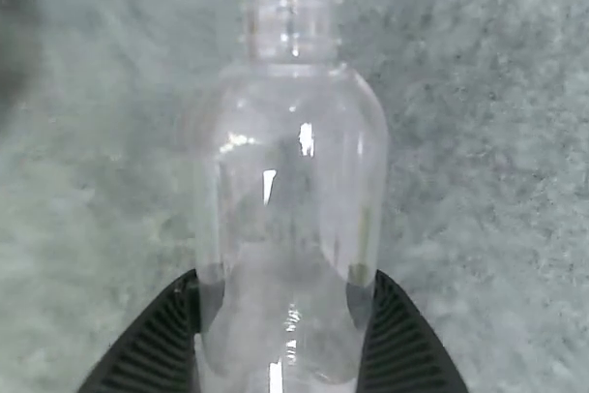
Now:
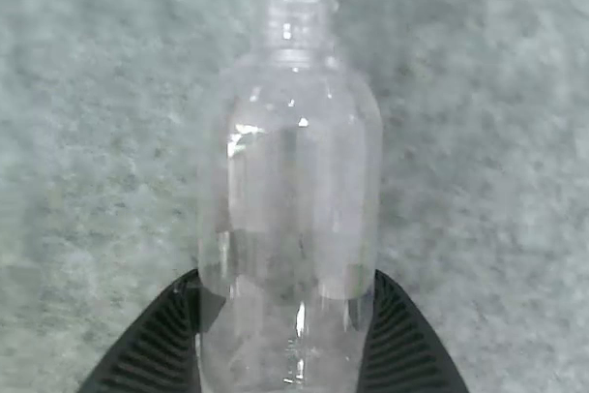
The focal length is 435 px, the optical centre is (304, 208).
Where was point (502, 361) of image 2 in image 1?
[494, 265]
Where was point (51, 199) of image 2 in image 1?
[155, 118]
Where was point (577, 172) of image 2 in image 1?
[562, 115]
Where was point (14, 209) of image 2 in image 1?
[126, 124]
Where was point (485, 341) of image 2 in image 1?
[481, 248]
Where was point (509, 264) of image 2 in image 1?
[504, 187]
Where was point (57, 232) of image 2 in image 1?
[158, 144]
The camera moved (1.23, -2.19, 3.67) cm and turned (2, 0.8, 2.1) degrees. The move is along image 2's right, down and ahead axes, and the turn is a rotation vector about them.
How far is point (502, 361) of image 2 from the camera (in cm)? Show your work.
Same point in image 1: (494, 265)
Lens distortion: small
Corrected for the turn = (494, 265) rotated by (-2, -0.8, -2.1) degrees = (490, 273)
Disparity in y = 273 − 361 = -88 px
Pixels from centre = 273 − 208 = 65 px
Depth = (focal length × move down − pixels from centre × move ahead) / disparity = (435 × (-2.19) − 65 × 3.67) / (-88) = (-952.65 − 238.55) / (-88) = -1191.2 / (-88) = 13.5 cm
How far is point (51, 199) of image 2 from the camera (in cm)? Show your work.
Same point in image 1: (155, 118)
Lens distortion: small
Corrected for the turn = (155, 118) rotated by (-2, -0.8, -2.1) degrees = (146, 139)
Disparity in x = 146 − 51 = 95 px
Pixels from centre = 146 − 304 = -158 px
Depth = (focal length × move right − pixels from centre × move ahead) / disparity = (435 × 1.23 − (-158) × 3.67) / 95 = (535.05 − (-579.86)) / 95 = 1114.91 / 95 = 11.7 cm
